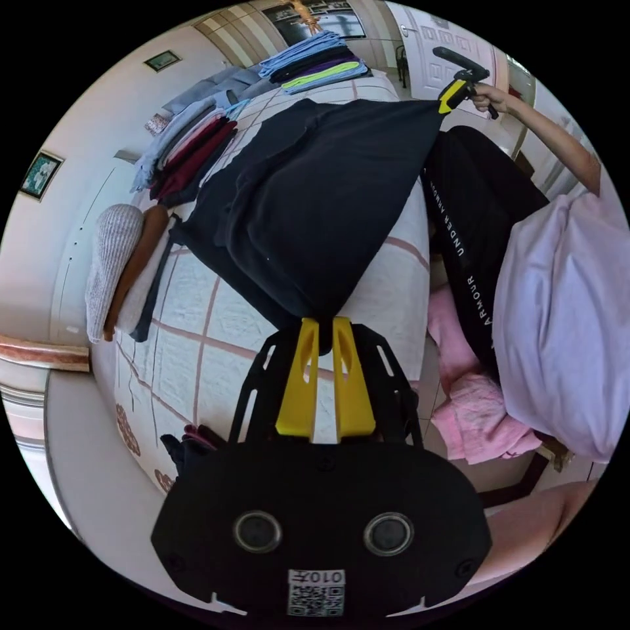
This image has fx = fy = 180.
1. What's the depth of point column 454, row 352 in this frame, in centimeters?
Approx. 42.5 centimetres
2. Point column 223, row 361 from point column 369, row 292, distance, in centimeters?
Approx. 28.6 centimetres
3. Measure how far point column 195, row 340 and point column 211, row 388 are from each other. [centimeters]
Approx. 11.5 centimetres
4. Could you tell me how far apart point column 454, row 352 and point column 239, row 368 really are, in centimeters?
Approx. 53.4 centimetres
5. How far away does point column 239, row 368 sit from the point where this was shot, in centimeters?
Approx. 30.2 centimetres
